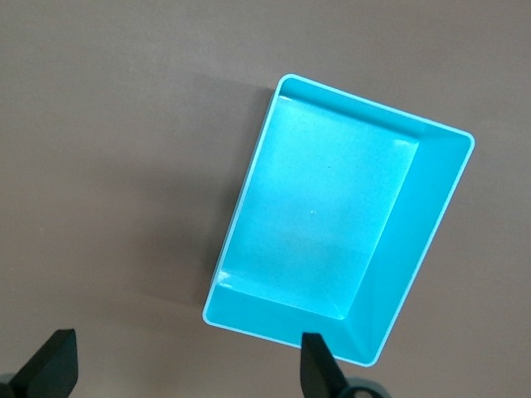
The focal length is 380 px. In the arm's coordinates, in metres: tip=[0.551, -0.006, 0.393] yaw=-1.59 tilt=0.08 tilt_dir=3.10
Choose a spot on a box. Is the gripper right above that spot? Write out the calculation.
Box: at (413, 251)
Going straight down, the gripper lands at: (207, 191)
Offset right in the picture ~ 0.266 m
Offset up in the picture ~ -0.070 m
Picture right, in the arm's axes = (cos(yaw), sin(yaw)) = (cos(-1.59), sin(-1.59)) = (-0.019, -1.000)
Picture up, in the arm's axes = (-sin(yaw), cos(yaw)) = (1.000, -0.019)
Move = offset right * picture right + offset up * picture up = 0.266 * (-0.019, -1.000) + (-0.070) * (1.000, -0.019) = (-0.075, -0.265) m
Goal = tip + move = (0.551, -0.006) + (-0.075, -0.265) = (0.476, -0.271) m
Length of the move = sqrt((-0.075)**2 + (-0.265)**2) = 0.275 m
Lined up (within 0.02 m)? 0.275 >= 0.02, so no
